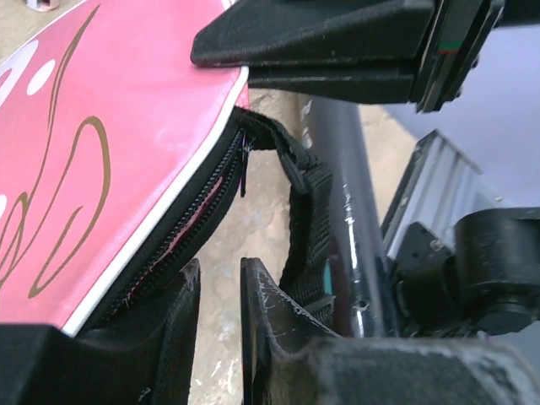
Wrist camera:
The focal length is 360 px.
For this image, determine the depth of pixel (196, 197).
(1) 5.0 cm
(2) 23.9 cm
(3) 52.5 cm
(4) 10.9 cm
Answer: (4) 10.9 cm
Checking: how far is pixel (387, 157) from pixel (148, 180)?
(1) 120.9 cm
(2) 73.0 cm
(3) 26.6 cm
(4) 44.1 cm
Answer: (4) 44.1 cm
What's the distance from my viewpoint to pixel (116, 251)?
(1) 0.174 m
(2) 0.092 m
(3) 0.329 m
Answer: (2) 0.092 m
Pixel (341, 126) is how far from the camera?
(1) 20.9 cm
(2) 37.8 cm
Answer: (2) 37.8 cm
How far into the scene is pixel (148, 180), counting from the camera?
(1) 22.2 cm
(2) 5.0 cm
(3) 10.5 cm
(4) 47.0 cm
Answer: (3) 10.5 cm
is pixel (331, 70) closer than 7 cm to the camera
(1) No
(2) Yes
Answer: (1) No
